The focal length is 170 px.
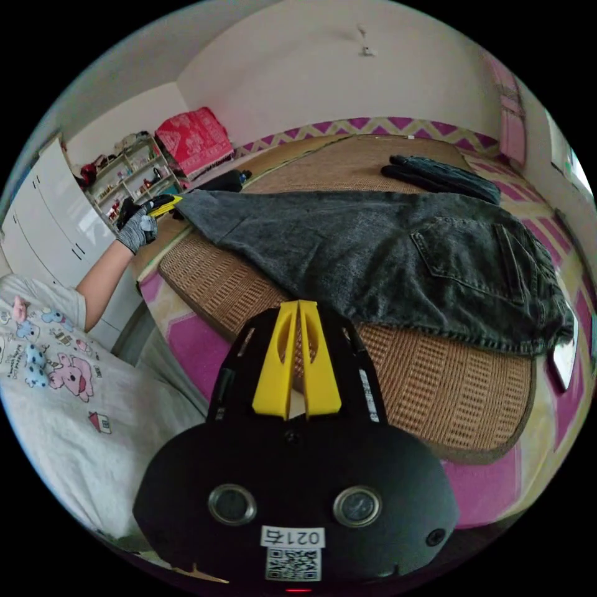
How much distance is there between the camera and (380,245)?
0.298 meters

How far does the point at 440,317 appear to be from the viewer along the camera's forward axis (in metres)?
0.194

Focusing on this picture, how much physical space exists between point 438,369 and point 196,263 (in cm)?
63.5

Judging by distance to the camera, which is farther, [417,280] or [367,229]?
[367,229]

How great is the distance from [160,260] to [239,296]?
61.6 centimetres

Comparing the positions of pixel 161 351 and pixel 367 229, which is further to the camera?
pixel 161 351

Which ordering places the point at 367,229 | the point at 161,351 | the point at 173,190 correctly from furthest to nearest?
the point at 173,190, the point at 161,351, the point at 367,229

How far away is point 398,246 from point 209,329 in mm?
393

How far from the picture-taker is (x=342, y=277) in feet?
0.908

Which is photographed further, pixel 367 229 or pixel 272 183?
pixel 272 183

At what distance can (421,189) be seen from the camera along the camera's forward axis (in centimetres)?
40.4

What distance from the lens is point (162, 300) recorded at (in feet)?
1.472

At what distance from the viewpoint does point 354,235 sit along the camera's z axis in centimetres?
33.7

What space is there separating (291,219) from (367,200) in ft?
0.679

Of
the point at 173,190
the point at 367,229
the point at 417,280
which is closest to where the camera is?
the point at 417,280

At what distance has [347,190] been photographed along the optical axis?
43.9 centimetres

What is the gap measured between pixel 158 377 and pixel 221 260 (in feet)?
1.619

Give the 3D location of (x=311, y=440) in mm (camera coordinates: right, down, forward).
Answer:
(3, 42, 45)

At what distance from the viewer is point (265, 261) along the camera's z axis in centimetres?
36.8

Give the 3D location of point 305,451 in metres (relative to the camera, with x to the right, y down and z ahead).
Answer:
(0.001, 0.044, 0.042)

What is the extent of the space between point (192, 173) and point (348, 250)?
3.427m

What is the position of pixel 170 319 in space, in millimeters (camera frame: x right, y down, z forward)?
(-341, 41, 386)

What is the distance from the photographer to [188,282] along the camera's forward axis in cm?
44.8
